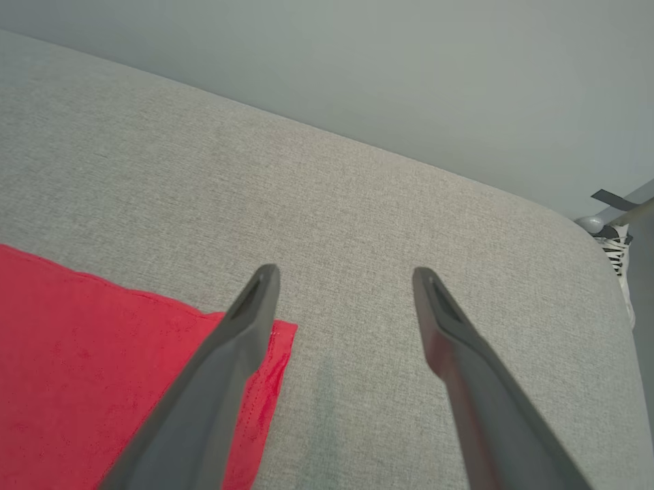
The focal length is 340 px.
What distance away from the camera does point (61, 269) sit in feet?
0.633

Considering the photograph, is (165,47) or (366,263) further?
(165,47)

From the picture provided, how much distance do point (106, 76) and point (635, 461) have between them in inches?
19.87

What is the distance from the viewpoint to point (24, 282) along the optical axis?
7.29 inches

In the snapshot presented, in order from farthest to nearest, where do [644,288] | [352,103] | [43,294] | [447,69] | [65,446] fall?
[644,288] > [352,103] > [447,69] > [43,294] > [65,446]

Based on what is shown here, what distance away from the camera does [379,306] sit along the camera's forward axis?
0.749 feet

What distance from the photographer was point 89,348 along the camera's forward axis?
0.586 feet

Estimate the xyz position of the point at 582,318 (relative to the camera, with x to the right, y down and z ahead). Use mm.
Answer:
(209, 61, 268)

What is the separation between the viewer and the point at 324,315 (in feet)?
0.711

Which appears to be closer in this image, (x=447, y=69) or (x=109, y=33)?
(x=447, y=69)

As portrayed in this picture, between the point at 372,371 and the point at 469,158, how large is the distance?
13.96 inches

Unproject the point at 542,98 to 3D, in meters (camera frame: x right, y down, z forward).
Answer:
(0.233, -0.159, 0.355)

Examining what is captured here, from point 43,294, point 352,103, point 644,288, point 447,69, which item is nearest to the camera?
point 43,294

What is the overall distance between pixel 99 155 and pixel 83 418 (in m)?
0.169

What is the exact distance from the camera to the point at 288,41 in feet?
1.287

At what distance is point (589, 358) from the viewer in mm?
252

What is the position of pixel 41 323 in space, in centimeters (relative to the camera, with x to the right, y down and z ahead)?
(-15.4, 4.2, 17.8)

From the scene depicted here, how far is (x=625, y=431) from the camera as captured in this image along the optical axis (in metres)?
0.234

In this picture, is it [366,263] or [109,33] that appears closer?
[366,263]

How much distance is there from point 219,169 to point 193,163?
19 mm

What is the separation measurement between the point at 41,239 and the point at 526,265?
349 mm

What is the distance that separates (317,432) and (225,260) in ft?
0.381

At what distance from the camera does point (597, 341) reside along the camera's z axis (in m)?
0.262
